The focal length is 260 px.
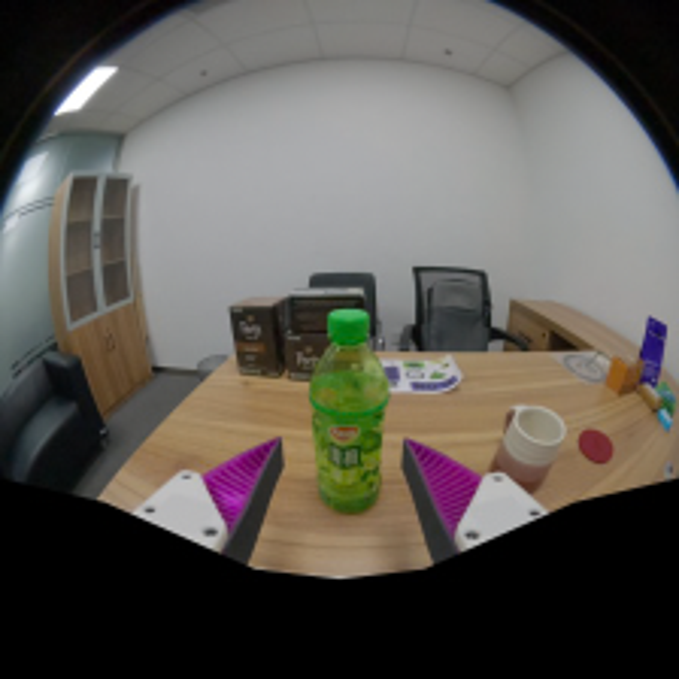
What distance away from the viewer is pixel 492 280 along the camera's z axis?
1486mm

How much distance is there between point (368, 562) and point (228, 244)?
187.7 cm

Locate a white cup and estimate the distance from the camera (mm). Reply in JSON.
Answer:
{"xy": [535, 447], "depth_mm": 188}

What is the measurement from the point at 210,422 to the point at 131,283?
2291 mm

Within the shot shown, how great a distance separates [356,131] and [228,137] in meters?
0.94

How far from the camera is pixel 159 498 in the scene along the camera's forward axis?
0.06 m

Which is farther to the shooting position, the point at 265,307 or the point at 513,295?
the point at 513,295

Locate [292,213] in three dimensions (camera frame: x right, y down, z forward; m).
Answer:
(-0.307, -0.784, 1.524)

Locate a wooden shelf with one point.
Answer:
(98, 280)

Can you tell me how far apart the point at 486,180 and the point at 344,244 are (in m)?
1.05

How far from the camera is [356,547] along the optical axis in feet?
0.69

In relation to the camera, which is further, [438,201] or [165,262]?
[165,262]

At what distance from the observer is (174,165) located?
4.812ft

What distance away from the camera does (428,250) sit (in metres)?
1.49

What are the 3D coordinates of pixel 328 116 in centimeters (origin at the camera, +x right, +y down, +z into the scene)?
(-8.0, -143.3, 125.3)

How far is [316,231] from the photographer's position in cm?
154.7

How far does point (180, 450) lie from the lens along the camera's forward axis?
1.098 ft

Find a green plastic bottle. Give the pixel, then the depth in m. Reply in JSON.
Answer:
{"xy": [347, 410], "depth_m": 0.186}

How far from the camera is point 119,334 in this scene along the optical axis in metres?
1.75

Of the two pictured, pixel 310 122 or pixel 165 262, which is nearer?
pixel 310 122

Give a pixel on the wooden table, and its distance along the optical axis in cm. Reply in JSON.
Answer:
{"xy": [213, 425], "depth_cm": 40.0}
